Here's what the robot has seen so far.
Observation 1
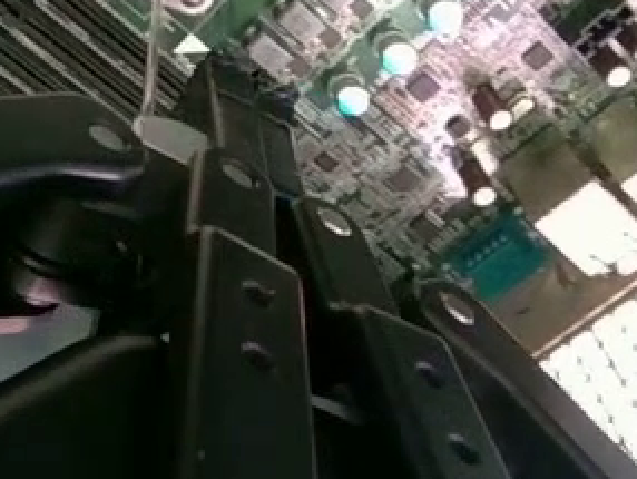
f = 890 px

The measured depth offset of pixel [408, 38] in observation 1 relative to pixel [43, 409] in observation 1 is 14.1 cm.
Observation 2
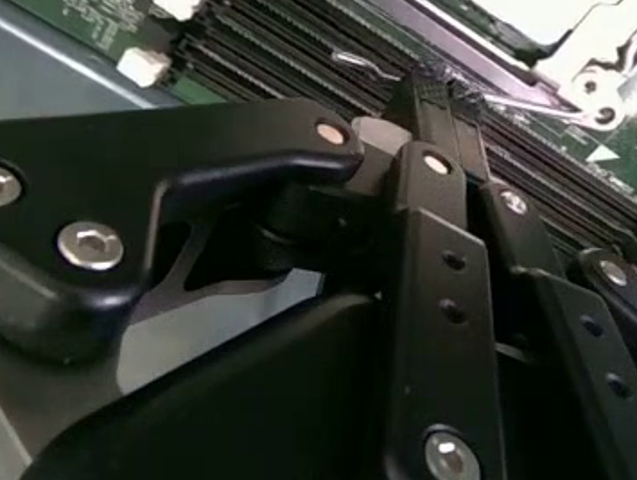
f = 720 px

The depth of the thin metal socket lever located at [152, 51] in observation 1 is 20.6 cm.
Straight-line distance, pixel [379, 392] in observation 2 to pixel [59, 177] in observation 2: 4.2 cm.
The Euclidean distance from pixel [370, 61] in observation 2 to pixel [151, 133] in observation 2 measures 9.5 cm.
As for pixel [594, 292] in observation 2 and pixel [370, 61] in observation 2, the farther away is pixel [370, 61] in observation 2.
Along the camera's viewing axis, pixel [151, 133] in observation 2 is 9.3 cm out.
